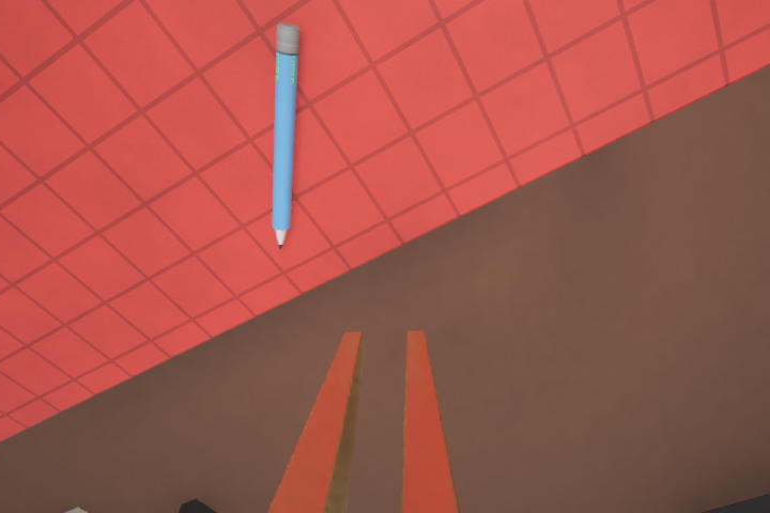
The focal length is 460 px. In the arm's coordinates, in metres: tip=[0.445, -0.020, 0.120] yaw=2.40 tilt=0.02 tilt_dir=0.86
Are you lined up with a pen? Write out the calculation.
Pen: pixel (285, 126)
Going straight down, the gripper lands at: (399, 170)
Offset right in the image ≈ -0.052 m
Offset up in the image ≈ 0.026 m
Image right, in the arm's axes = (cos(yaw), sin(yaw)) = (cos(2.40), sin(2.40)) = (-0.737, 0.675)
Image up, in the arm's axes = (-sin(yaw), cos(yaw)) = (-0.675, -0.737)
Move = offset right × image right + offset up × image up = -0.052 × (-0.737, 0.675) + 0.026 × (-0.675, -0.737) = (0.021, -0.054) m
New position = tip + move = (0.445, -0.020) + (0.021, -0.054) = (0.466, -0.074) m
Length of the move = √(0.021² + (-0.054)²) = 0.058 m
Lined up (within 0.02 m)? 0.058 ≥ 0.02, so no
